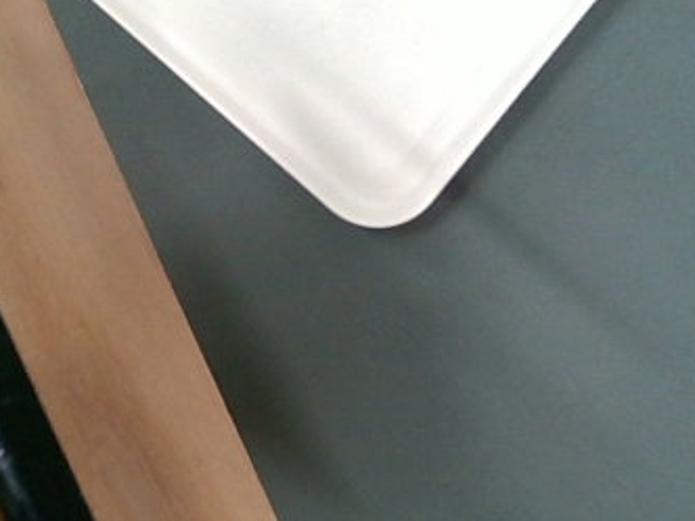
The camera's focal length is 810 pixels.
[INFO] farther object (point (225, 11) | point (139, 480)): point (225, 11)
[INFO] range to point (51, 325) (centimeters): 19
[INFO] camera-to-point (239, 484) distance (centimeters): 23
